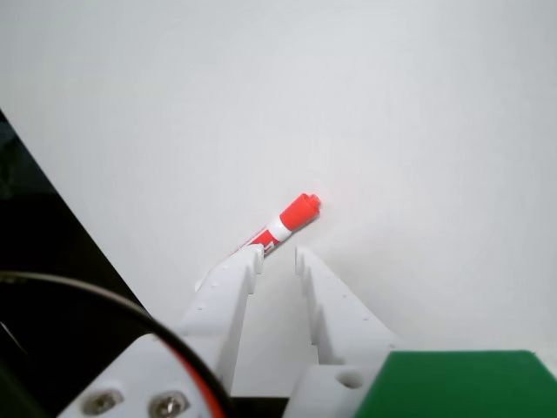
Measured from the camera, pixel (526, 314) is 0.172 meters away.
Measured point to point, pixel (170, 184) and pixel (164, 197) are 0.011 meters apart.
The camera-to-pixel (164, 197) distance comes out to 0.216 meters.
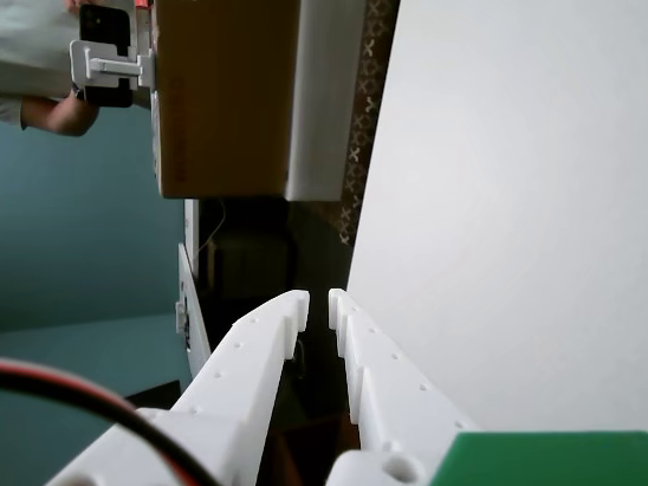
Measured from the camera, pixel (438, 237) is 0.345 meters away.
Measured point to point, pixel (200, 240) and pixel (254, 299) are 0.460 meters apart.
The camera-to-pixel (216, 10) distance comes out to 0.631 meters.
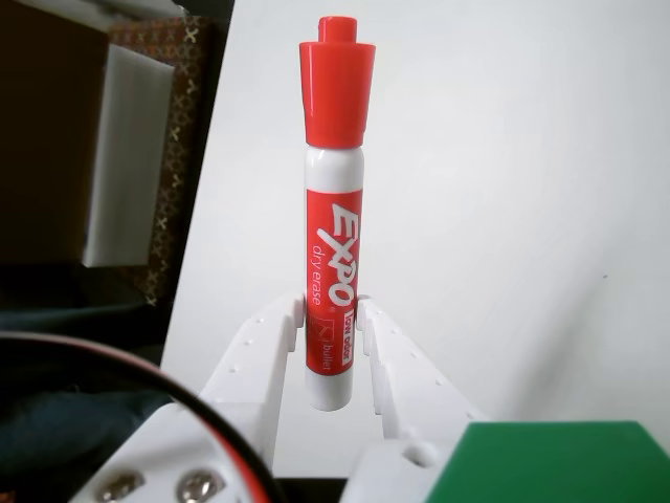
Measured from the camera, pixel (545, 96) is 0.223 meters away.
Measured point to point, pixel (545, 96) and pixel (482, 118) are 0.038 meters apart.
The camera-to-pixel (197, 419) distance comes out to 0.076 meters.
